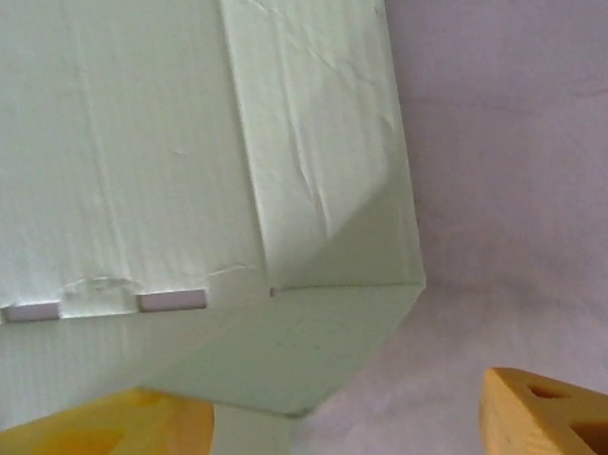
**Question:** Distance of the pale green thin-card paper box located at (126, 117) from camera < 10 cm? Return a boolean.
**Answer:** false

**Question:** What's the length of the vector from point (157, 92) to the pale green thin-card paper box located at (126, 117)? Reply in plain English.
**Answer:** From point (157, 92) to the pale green thin-card paper box located at (126, 117) it is 1.0 cm.

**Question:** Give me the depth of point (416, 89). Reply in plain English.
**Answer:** The distance from the camera to point (416, 89) is 10.4 cm.

